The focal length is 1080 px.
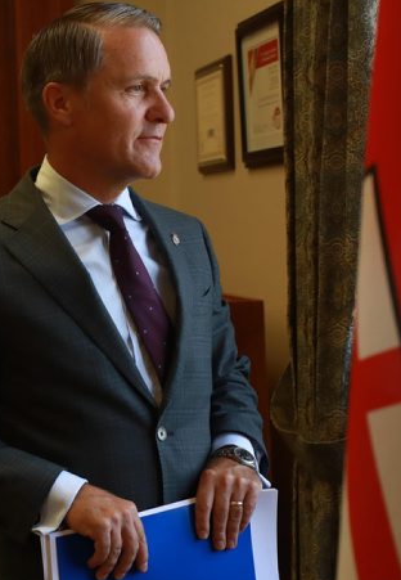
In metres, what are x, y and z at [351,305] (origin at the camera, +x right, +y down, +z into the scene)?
(0.25, 0.03, 1.79)

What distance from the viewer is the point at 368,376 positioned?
698mm

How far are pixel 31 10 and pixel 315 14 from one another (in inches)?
55.3

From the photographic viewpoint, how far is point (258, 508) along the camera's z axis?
1583mm

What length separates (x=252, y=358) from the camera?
88.2 inches

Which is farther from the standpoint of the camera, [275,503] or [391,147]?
[275,503]

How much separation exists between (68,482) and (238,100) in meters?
1.39

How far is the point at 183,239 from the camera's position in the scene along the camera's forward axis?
173 cm

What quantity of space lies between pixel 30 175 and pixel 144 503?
54 centimetres

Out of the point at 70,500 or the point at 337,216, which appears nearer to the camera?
the point at 70,500

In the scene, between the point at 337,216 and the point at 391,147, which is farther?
the point at 337,216

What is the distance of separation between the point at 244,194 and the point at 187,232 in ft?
2.84

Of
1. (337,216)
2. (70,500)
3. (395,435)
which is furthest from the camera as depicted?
(337,216)

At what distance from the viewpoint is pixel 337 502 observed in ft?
5.91

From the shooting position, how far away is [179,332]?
160 cm

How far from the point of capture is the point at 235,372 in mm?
1807

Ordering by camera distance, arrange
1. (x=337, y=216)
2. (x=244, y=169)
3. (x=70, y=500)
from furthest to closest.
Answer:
(x=244, y=169) → (x=337, y=216) → (x=70, y=500)

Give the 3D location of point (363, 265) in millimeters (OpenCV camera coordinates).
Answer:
(106, -16, 711)

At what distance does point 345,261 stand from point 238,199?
35.0 inches

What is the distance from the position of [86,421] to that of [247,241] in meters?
1.16

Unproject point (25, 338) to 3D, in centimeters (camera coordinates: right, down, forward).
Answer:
(-25, 7, 151)

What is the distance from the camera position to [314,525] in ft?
6.10

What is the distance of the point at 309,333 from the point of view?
192 cm
